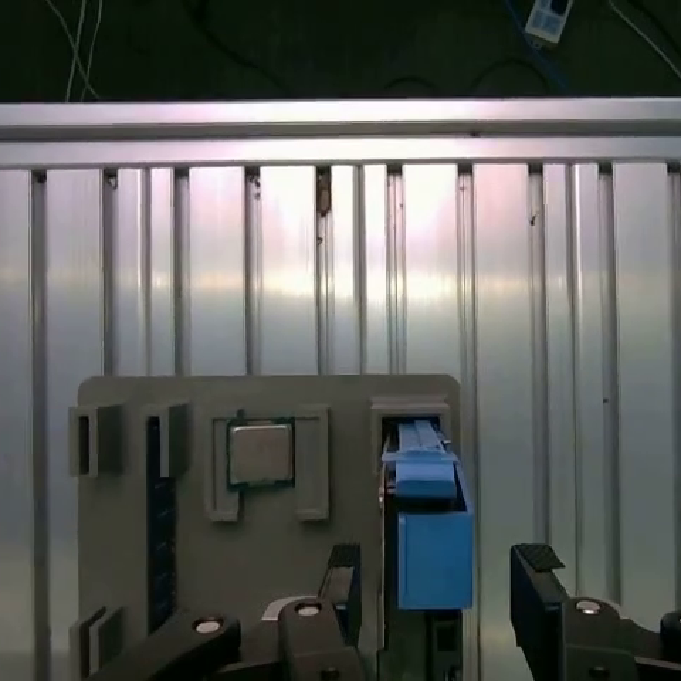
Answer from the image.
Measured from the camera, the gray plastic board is 29.6 cm away.
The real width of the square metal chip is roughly 3.2 cm.
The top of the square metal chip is 2.1 cm above the table.
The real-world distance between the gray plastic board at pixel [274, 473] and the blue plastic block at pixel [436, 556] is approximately 16.2 cm.
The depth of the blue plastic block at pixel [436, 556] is 15.4 cm.
